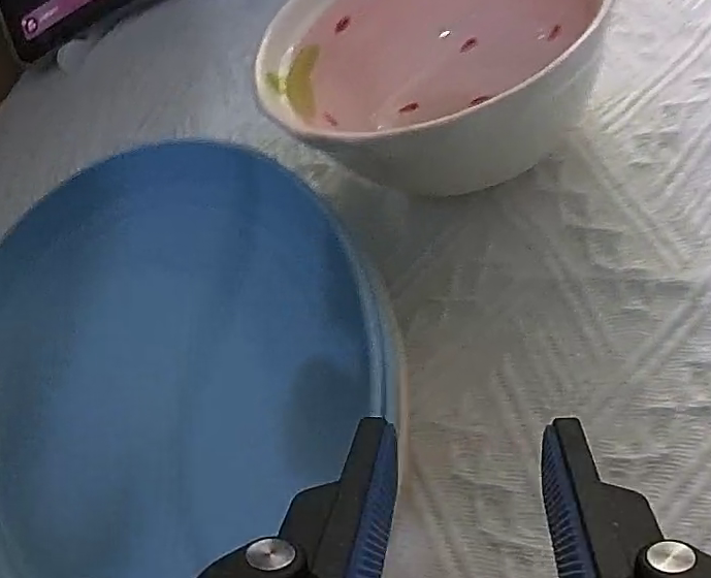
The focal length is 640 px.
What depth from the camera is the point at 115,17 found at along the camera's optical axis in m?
0.410

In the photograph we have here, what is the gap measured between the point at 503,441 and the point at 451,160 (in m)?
0.077

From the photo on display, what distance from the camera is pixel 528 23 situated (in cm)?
21.6

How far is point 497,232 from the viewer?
0.644ft

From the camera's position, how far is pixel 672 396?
147mm

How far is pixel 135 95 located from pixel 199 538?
0.866 ft

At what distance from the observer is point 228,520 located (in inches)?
7.13

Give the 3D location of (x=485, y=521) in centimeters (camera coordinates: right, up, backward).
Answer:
(3.2, -6.1, -15.5)

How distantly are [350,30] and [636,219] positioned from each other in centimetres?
12.7

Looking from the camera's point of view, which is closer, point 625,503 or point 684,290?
point 625,503

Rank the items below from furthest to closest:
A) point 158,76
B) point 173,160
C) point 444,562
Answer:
point 158,76
point 173,160
point 444,562

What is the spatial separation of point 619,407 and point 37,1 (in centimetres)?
46.8

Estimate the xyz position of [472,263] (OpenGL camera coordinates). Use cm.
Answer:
(3.6, 0.8, -19.5)

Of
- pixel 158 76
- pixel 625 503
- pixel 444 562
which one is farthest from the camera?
pixel 158 76

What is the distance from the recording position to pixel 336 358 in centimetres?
17.8

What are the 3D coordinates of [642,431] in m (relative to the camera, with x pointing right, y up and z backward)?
(0.072, -0.037, -0.147)

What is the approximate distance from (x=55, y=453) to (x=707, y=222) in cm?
23.7

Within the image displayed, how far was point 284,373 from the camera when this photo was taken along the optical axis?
19.0 cm

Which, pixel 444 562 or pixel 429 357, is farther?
pixel 429 357

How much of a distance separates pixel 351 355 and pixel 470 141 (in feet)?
0.215

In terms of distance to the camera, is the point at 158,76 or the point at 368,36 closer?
the point at 368,36

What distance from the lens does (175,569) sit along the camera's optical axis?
181 mm

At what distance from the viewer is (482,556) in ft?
0.493
